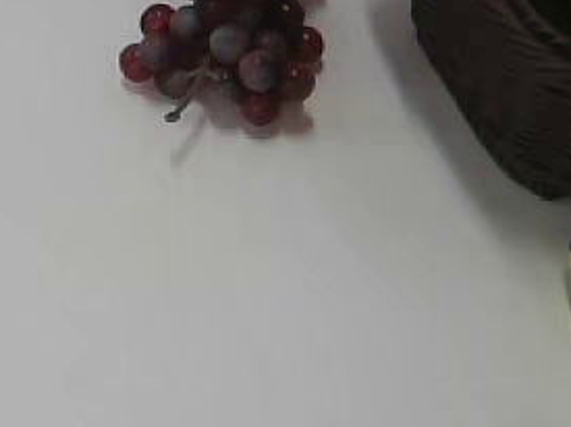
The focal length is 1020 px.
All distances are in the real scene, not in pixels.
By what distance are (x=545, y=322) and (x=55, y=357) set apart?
0.20 m

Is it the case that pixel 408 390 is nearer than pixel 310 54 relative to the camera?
Yes

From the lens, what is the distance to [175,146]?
0.48 m

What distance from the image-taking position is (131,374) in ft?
1.28

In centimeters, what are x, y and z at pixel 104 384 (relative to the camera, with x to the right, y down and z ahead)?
(-6.9, 6.6, 38.4)

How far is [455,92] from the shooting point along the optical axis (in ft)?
1.66

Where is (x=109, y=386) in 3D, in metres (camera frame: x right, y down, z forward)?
(-0.067, 0.067, 0.384)

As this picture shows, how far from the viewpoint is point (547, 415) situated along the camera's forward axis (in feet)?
1.33

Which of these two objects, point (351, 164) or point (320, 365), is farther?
point (351, 164)

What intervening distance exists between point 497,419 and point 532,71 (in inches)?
5.32

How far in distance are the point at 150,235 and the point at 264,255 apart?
0.165 feet

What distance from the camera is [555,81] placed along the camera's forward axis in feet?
1.32

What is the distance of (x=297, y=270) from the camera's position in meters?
0.44

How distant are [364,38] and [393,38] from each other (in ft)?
0.05

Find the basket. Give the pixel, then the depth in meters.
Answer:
(545, 115), 0.422 meters

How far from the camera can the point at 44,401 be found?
14.77 inches

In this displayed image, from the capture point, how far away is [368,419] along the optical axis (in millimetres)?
393
